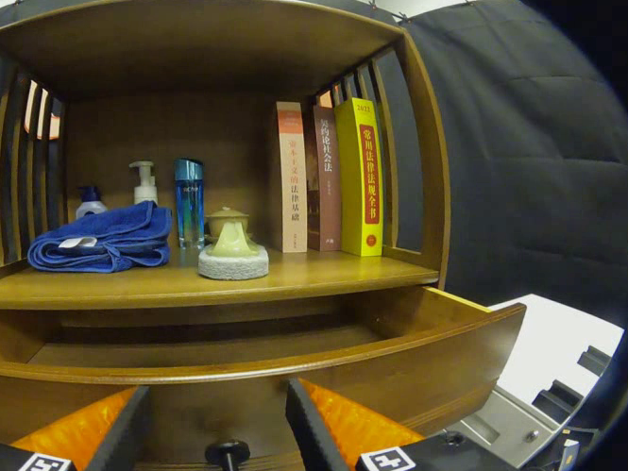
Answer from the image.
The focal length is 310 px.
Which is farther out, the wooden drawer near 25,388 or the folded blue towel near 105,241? The folded blue towel is deeper.
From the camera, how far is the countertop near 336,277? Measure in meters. Roughly 0.33 m.
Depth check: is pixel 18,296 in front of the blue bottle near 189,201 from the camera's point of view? Yes.
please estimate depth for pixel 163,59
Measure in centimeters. The camera is 39 cm from pixel 163,59.
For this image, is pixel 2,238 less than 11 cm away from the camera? No.
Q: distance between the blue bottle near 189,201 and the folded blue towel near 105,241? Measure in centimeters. About 22 cm.
